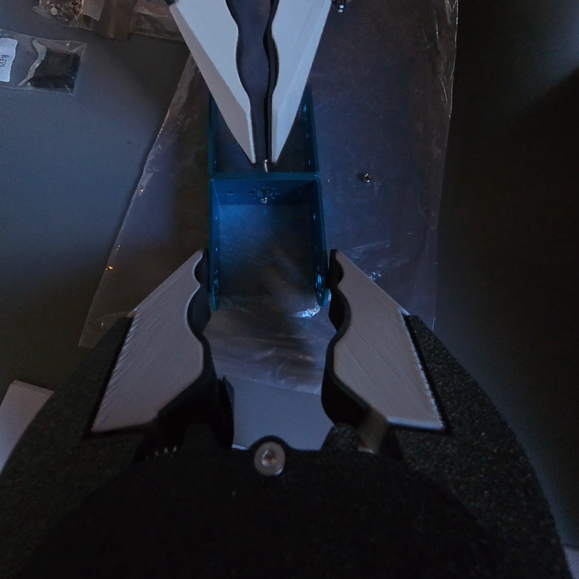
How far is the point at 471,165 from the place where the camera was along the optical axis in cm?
18.4

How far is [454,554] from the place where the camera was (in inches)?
1.74

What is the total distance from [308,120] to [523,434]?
203 mm

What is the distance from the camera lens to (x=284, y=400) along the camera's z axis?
0.143m

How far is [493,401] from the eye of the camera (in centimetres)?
15.7

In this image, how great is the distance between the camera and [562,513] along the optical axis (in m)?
0.151

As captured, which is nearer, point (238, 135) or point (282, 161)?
point (238, 135)

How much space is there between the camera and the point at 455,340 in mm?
161

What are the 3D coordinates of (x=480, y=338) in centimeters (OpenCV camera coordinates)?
(10.6, 2.6, 16.3)

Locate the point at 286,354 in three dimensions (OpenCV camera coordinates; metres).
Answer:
(-0.002, 0.033, 0.147)

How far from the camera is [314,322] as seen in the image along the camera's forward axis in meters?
0.152

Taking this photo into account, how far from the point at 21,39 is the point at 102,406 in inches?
9.48

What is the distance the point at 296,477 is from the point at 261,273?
0.368ft

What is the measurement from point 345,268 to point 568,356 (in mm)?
149

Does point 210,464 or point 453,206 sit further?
point 453,206

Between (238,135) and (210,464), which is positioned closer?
(210,464)

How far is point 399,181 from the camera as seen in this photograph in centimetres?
17.5
